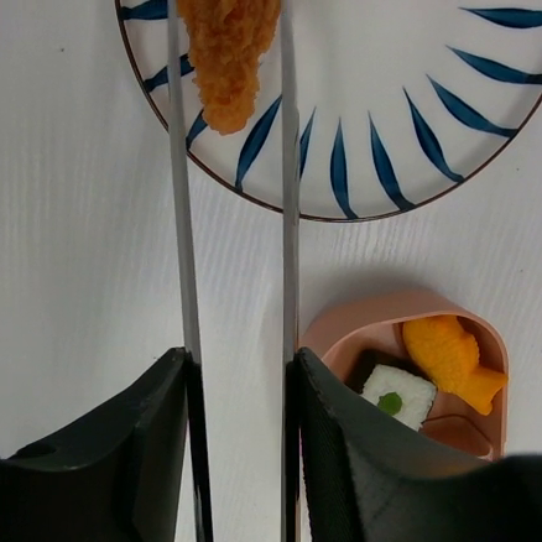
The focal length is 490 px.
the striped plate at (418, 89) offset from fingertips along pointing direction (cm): 13.9
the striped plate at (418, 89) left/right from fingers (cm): 8.3 right
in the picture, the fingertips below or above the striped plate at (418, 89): below
